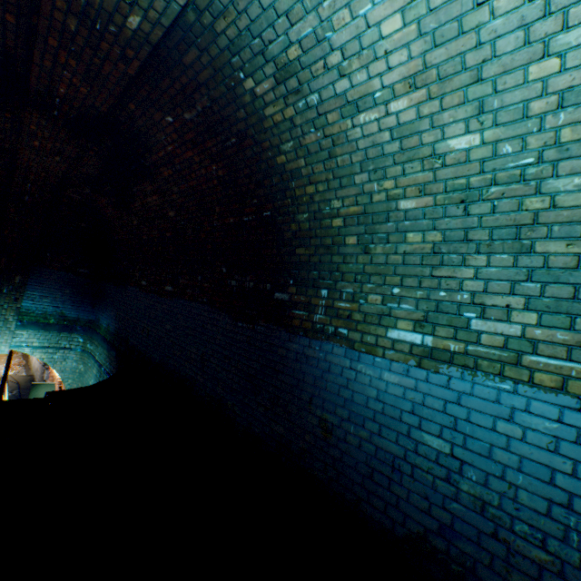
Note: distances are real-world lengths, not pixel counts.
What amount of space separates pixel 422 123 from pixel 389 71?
0.44 meters

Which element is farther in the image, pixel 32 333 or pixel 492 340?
pixel 32 333

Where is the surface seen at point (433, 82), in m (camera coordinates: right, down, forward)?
(0.97, -1.42, 1.98)

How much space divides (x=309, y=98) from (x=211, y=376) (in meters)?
3.78

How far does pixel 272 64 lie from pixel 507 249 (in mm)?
2424

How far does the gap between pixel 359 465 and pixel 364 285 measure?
5.28ft

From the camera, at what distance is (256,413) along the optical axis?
3.58 meters

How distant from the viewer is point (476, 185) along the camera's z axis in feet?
6.77

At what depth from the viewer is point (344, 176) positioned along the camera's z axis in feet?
9.07

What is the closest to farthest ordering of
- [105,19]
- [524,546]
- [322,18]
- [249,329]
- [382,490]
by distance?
[524,546], [322,18], [382,490], [105,19], [249,329]

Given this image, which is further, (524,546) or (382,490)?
(382,490)

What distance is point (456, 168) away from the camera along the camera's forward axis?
2.12 m

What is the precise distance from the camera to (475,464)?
2.00 metres

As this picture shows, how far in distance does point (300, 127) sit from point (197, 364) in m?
3.75

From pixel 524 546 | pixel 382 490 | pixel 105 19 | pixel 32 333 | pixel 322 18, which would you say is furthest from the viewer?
pixel 32 333

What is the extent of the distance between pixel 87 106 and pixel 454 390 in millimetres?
5493

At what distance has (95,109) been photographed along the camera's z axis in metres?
4.02

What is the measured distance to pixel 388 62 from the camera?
2.07 m

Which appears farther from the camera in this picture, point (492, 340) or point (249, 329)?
point (249, 329)

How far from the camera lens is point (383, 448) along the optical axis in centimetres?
244

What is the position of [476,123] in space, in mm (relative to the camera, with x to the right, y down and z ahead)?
(1241, -1113, 1941)

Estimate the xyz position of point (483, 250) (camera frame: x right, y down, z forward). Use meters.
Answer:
(1.39, -0.29, 2.10)

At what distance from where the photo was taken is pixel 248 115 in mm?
3098
